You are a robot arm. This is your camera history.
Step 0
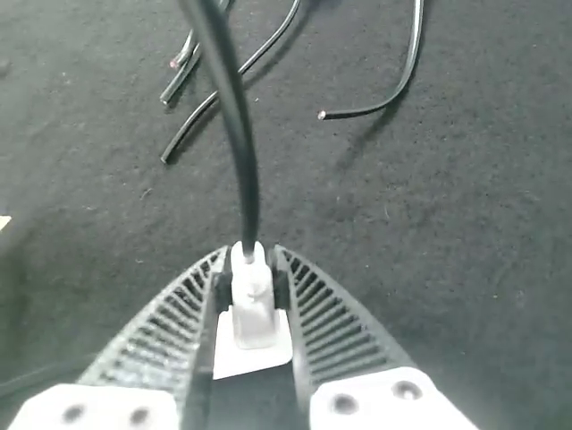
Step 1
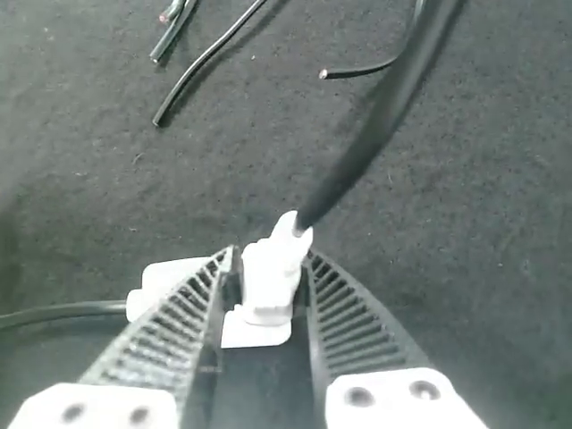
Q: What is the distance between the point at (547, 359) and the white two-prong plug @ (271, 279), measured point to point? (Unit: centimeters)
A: Approximately 9.2 cm.
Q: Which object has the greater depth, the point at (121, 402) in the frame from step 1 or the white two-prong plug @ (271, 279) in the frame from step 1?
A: The white two-prong plug @ (271, 279) in the frame from step 1 is the farther one.
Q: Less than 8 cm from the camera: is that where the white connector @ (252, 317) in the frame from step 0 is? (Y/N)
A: N.
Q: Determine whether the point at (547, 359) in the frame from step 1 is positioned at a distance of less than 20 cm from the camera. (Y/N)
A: Y.
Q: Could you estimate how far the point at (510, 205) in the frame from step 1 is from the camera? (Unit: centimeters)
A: 14.9 cm.
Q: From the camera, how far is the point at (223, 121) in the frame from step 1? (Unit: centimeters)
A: Maybe 18.3 cm.
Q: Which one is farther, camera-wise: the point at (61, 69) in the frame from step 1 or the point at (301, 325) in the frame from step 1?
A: That would be the point at (61, 69) in the frame from step 1.
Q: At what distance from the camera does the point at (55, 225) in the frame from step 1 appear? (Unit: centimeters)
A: Roughly 17.4 cm.
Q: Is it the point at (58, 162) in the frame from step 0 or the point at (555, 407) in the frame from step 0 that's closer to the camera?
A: Pretty sure it's the point at (555, 407) in the frame from step 0.
